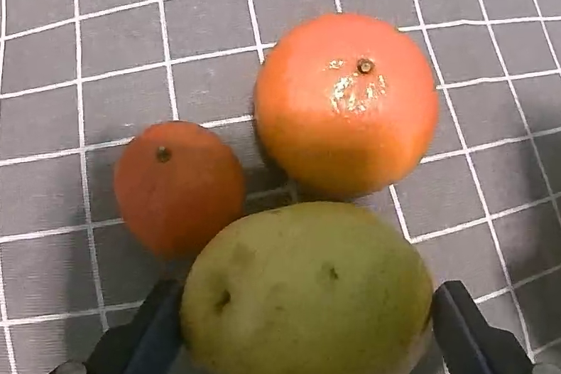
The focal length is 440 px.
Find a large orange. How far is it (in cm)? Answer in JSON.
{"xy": [346, 103], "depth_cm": 13.0}
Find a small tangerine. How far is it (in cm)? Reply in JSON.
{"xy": [178, 184], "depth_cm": 12.5}
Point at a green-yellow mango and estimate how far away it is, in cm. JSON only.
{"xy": [305, 306], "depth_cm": 8.6}
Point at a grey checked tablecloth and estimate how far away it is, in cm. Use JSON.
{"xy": [557, 32], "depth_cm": 21.5}
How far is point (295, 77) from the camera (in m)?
0.134
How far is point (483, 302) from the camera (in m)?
0.166
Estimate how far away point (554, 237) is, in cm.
18.0
